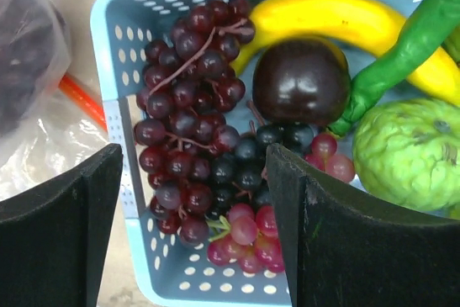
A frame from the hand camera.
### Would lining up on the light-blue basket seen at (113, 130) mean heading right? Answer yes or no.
No.

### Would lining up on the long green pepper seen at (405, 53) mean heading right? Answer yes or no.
Yes.

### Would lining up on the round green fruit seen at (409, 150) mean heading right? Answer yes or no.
Yes.

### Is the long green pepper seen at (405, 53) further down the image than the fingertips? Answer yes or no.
No.

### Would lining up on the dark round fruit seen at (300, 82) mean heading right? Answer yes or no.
Yes.

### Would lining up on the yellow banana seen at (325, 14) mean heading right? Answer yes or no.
Yes.

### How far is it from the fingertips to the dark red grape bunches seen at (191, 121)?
6.7 cm.

